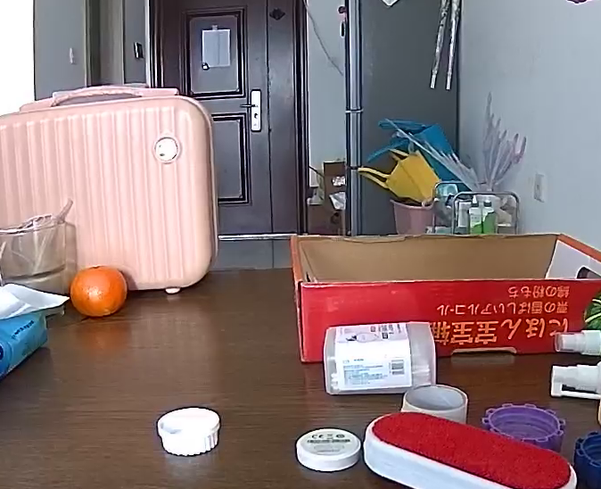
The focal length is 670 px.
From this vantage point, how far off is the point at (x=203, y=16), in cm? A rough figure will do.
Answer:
In camera coordinates, the point at (x=203, y=16) has a depth of 487 cm.
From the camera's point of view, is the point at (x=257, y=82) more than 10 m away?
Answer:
No.
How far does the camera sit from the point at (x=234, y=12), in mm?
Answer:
The camera sees the point at (x=234, y=12) at a depth of 4862 mm.
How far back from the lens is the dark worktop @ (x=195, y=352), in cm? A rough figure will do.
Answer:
The distance from the camera to the dark worktop @ (x=195, y=352) is 60 cm.
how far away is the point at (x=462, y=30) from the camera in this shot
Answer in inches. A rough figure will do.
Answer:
From the viewpoint of this photo, the point at (x=462, y=30) is 125 in away.
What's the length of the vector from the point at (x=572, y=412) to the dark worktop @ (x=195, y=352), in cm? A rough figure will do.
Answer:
The actual distance between the point at (x=572, y=412) and the dark worktop @ (x=195, y=352) is close to 33 cm.
